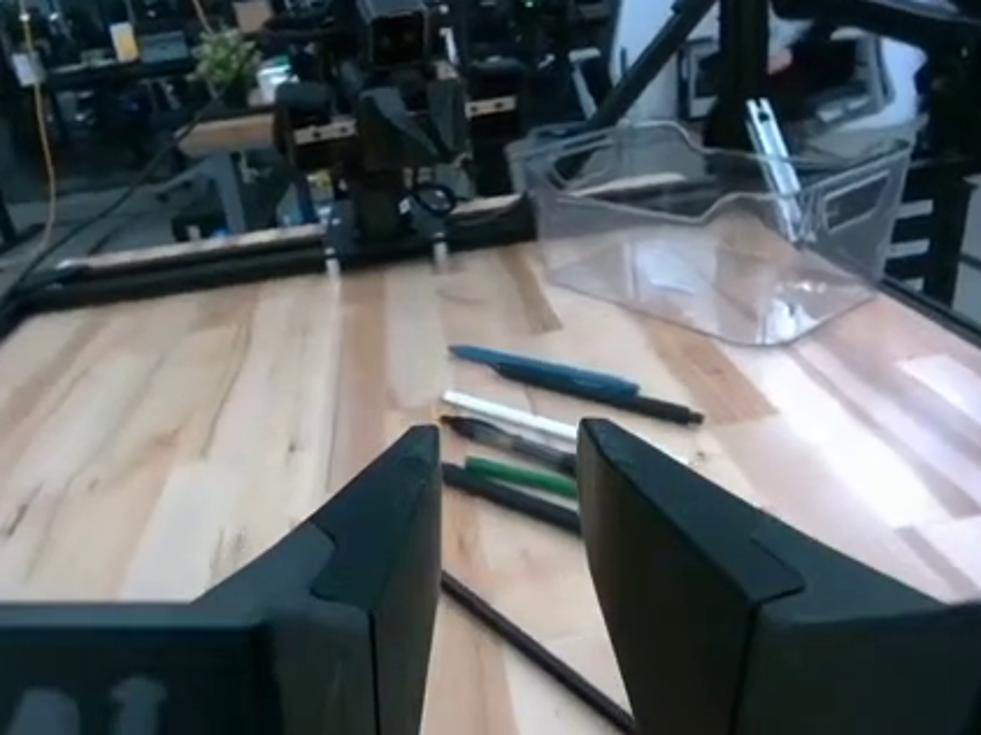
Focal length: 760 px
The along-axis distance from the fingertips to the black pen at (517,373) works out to three hundred fifty-nine millimetres.
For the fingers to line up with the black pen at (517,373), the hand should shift forty-three millimetres right.
